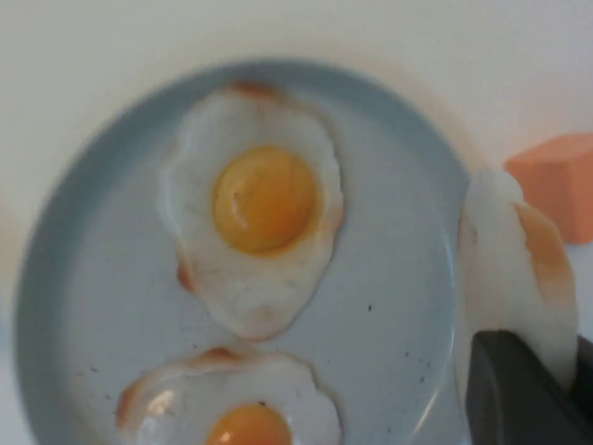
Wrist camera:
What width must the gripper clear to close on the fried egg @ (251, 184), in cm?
8.2

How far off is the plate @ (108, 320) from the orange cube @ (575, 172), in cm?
21.4

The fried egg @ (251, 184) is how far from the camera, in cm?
23.3

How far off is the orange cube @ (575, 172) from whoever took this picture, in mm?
259

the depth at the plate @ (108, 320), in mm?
232

